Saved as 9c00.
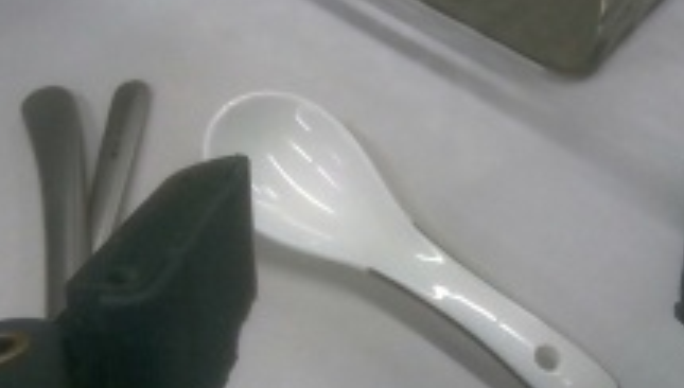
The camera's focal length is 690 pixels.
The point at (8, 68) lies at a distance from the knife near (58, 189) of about 7.6 cm.
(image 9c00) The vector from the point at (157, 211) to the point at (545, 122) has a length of 16.2 cm.
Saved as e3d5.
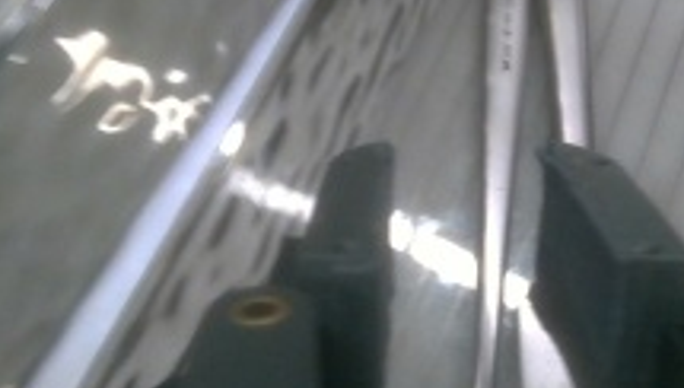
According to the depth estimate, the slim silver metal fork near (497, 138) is 18.4 cm from the camera.
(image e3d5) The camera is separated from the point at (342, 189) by 9.2 cm.
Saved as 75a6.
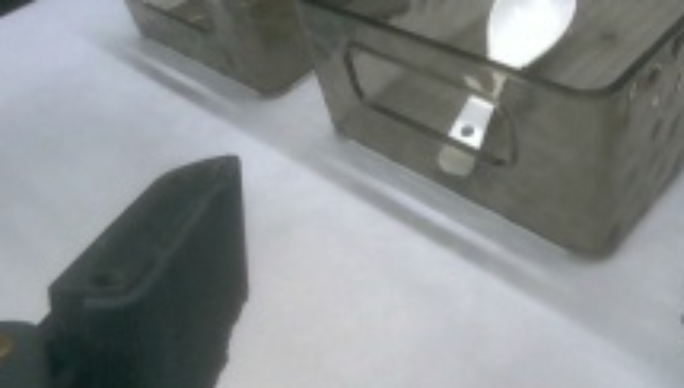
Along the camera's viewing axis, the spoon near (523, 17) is 33.4 cm out.
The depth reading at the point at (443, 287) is 25.3 cm.
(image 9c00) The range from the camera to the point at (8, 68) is 27.1 cm.
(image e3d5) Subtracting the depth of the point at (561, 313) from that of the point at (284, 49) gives 2.5 cm.
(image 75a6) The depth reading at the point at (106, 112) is 39.7 cm.
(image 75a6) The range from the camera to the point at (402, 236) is 27.6 cm.
